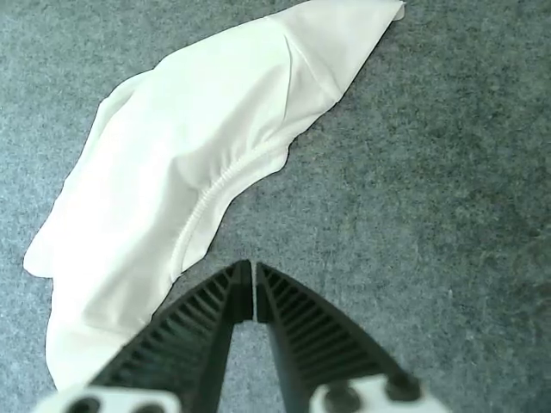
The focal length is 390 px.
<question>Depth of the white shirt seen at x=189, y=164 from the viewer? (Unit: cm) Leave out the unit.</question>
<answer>27.4</answer>
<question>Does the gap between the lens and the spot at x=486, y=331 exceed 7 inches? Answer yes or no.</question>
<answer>Yes</answer>
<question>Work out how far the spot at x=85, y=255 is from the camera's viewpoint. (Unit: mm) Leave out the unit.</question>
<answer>271</answer>
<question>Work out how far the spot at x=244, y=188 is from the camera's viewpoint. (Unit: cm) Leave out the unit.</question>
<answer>31.1</answer>
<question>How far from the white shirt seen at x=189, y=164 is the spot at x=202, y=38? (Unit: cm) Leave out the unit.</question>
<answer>12.8</answer>
